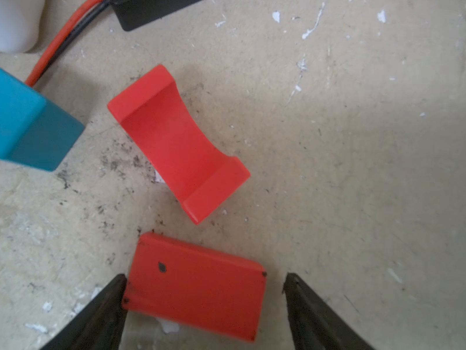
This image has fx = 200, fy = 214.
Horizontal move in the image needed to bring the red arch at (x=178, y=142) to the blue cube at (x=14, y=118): left.
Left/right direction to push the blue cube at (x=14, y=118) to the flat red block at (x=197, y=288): right.
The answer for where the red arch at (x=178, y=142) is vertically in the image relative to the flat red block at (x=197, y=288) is up.
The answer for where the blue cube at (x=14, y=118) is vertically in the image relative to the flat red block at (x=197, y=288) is up.
